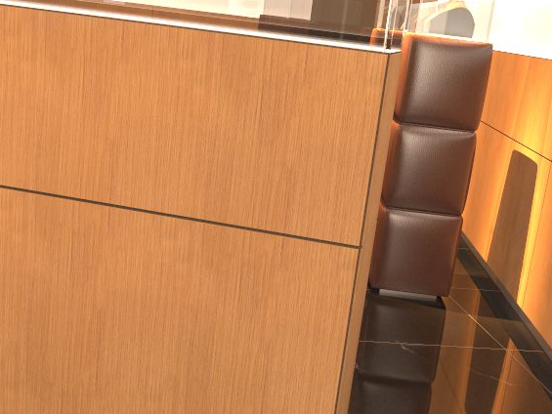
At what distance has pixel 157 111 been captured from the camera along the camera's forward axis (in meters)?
2.37

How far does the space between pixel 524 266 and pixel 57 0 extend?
3.29 m

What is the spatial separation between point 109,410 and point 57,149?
79 cm

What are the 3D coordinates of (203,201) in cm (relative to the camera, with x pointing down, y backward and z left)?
(-1, -239, 20)

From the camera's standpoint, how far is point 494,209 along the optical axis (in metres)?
5.66

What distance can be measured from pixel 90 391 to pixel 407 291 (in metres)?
2.82

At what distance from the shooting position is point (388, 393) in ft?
12.2

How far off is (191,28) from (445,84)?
2740 millimetres

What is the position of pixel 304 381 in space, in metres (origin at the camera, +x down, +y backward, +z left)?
(0.49, -2.43, -0.08)

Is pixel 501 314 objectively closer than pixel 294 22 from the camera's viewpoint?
No

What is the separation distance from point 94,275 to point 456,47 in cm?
291

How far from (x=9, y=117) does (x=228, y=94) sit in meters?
0.65

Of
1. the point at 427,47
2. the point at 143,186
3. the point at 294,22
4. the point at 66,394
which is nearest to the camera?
the point at 294,22

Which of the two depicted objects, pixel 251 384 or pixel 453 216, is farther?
pixel 453 216

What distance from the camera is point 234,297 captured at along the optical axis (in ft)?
7.96

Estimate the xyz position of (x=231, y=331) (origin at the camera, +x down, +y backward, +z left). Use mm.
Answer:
(354, -2448, 128)

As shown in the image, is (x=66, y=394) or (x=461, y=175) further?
(x=461, y=175)

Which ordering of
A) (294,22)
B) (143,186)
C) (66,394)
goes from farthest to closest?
(66,394), (143,186), (294,22)

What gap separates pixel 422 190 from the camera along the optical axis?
16.1ft

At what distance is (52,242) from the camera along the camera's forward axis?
2.51 m

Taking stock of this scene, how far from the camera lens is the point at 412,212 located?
497cm

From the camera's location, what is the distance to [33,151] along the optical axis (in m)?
2.47

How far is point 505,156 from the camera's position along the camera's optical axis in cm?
556
